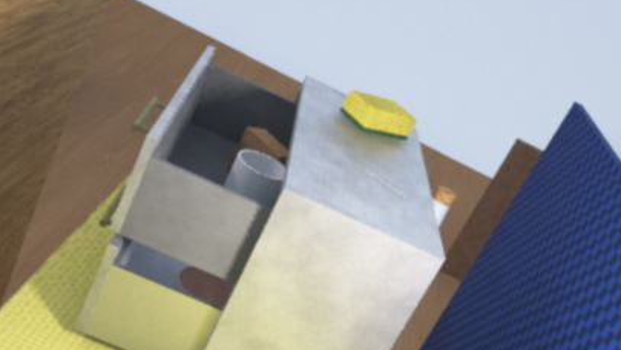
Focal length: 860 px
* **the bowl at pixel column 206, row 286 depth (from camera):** 50.7in
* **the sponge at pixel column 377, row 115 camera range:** 51.3in
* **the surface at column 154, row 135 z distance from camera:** 38.6in
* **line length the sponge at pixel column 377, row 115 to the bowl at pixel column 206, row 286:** 14.3in
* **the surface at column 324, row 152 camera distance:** 44.8in
